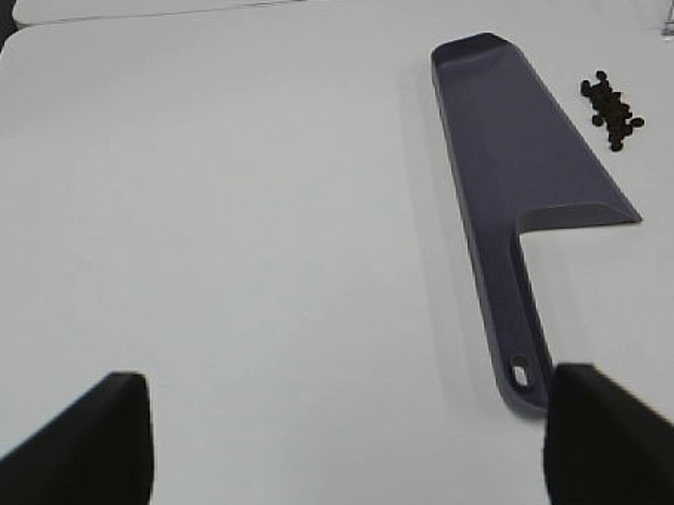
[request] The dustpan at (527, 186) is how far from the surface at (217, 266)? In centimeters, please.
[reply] 21.3
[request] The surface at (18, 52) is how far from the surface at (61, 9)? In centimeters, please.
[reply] 6.6
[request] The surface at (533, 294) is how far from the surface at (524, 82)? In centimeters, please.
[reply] 19.7
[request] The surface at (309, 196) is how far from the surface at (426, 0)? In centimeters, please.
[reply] 24.9
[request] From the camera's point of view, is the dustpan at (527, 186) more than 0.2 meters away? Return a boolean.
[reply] True
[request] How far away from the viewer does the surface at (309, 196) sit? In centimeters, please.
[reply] 49.5
